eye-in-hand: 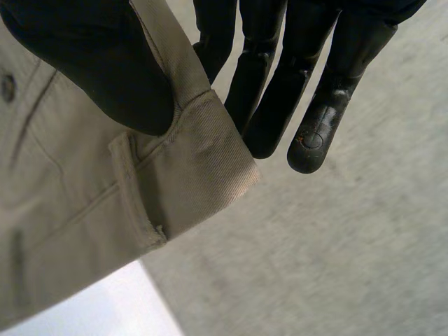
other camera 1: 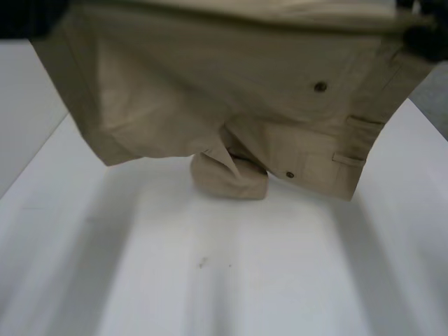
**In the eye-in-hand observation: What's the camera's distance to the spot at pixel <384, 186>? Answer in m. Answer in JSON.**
{"answer_m": 0.657}

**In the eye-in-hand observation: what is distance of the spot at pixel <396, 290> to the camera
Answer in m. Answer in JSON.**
{"answer_m": 0.636}

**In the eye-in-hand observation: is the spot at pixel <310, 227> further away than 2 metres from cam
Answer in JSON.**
{"answer": false}

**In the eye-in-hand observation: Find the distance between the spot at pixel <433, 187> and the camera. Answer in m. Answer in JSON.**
{"answer_m": 0.635}

